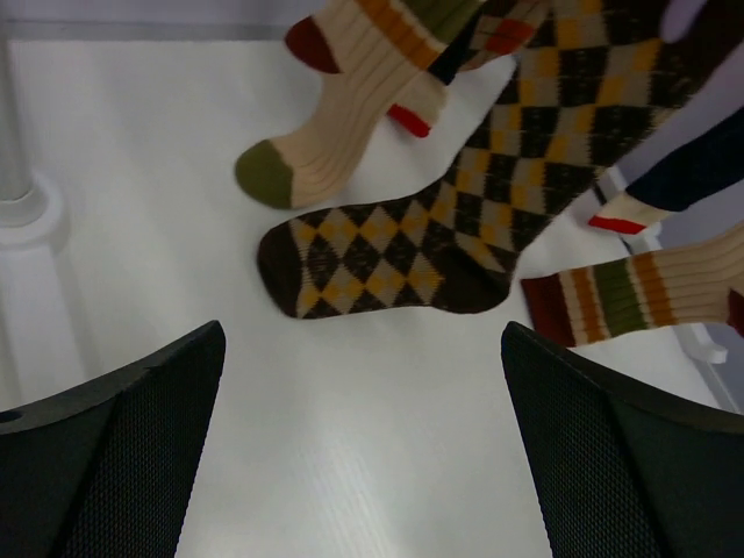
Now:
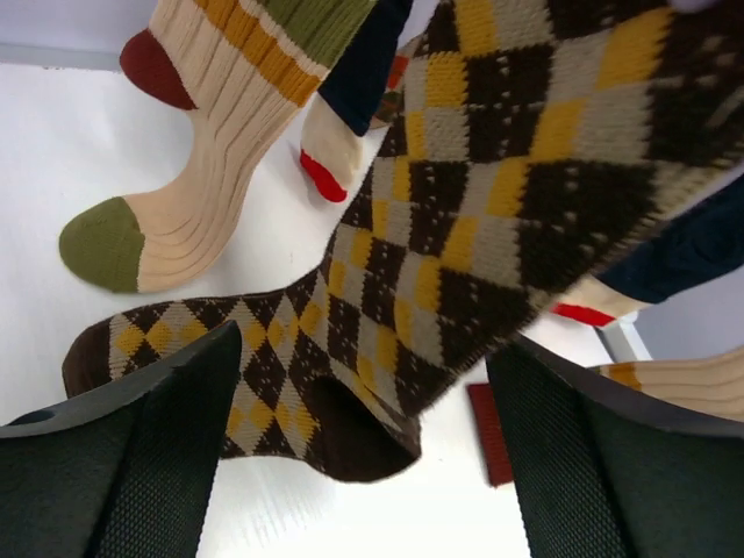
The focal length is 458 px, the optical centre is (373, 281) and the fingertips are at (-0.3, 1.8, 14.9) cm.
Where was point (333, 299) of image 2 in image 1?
[459, 194]
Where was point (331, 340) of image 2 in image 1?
[458, 220]
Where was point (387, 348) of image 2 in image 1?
[504, 214]
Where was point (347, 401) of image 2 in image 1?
[462, 261]
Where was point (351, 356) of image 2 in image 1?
[475, 226]
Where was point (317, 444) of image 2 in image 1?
[442, 291]
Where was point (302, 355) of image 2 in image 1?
[432, 234]
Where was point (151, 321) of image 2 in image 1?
[319, 221]
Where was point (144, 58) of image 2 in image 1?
[307, 39]
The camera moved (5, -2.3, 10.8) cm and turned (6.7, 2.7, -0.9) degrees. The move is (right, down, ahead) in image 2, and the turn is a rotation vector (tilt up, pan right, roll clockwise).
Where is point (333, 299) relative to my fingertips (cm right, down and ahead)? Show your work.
Same point in image 1: (459, 194)
Lens distortion: small
With the camera's turn undone = (459, 194) rotated by (-6.7, -2.7, 0.9) degrees = (437, 250)
Parallax in x = 437 - 333 = 104 px
Pixels from centre = 437 - 373 = 64 px
Depth = (focal length × move right - pixels from centre × move ahead) / parallax = (458 × 5 - 64 × 10.8) / 104 = (2290 - 691.2) / 104 = 1598.8 / 104 = 15.4 cm
Right of the camera = (x - centre x) × depth / focal length = (333 - 373) × 15.4 / 458 = -1.3 cm
Down from the camera = (y - centre y) × depth / focal length = (299 - 281) × 15.4 / 458 = 0.6 cm
From the fingertips = (right, down, depth) - fingertips = (-1.3, 0.6, 15.4) - (-0.3, 1.8, 14.9) = (-1.0, -1.2, 0.5) cm
Between the fingers? maybe
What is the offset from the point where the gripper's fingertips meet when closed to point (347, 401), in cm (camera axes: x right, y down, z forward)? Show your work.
Same point in image 1: (462, 261)
Lens distortion: small
With the camera's turn undone = (462, 261) rotated by (-6.7, -2.7, 0.9) degrees = (440, 316)
Parallax in x = 440 - 347 = 93 px
Pixels from centre = 440 - 373 = 67 px
Depth = (focal length × move right - pixels from centre × move ahead) / parallax = (458 × 5 - 67 × 10.8) / 93 = (2290 - 723.6) / 93 = 1566.4 / 93 = 16.8 cm
Right of the camera = (x - centre x) × depth / focal length = (347 - 373) × 16.8 / 458 = -1.0 cm
Down from the camera = (y - centre y) × depth / focal length = (401 - 281) × 16.8 / 458 = 4.4 cm
From the fingertips = (right, down, depth) - fingertips = (-1.0, 4.4, 16.8) - (-0.3, 1.8, 14.9) = (-0.7, 2.6, 1.9) cm
Between the fingers? no
